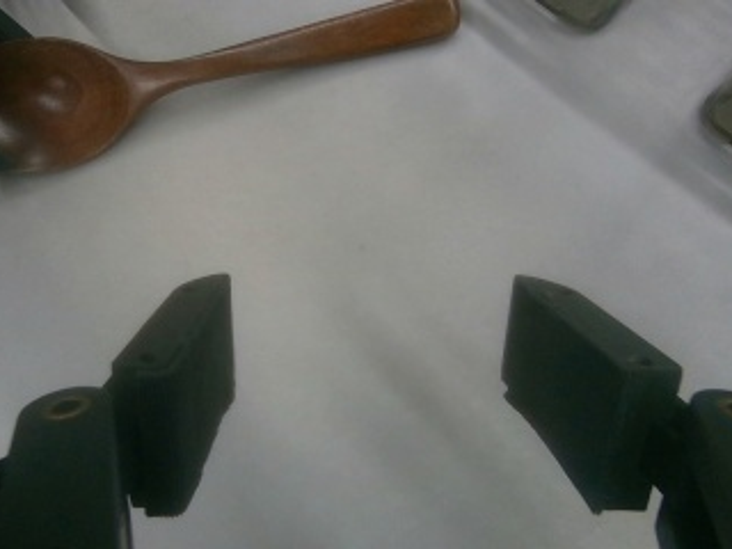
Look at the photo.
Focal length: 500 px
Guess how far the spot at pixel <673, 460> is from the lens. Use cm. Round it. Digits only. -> 7
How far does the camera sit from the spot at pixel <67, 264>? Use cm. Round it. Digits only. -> 16
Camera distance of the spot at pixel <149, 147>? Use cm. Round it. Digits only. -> 17
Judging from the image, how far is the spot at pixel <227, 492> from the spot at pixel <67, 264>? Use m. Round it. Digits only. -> 0.09
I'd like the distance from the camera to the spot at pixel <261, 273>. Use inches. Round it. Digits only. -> 6
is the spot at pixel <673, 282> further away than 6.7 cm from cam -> Yes
